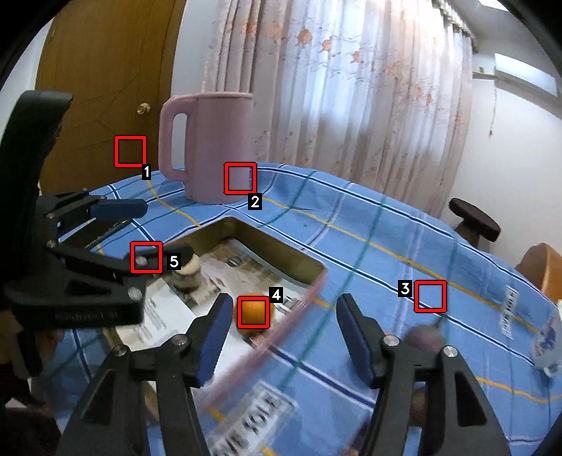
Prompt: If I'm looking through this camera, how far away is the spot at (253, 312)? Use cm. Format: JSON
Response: {"result_cm": 17.8}

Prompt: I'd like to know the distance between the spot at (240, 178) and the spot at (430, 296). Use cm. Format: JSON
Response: {"result_cm": 38.5}

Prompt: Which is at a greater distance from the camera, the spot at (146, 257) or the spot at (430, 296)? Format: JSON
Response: {"result": "spot at (430, 296)"}

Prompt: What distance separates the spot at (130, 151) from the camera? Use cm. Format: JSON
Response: {"result_cm": 77.3}

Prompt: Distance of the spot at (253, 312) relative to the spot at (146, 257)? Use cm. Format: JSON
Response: {"result_cm": 10.2}

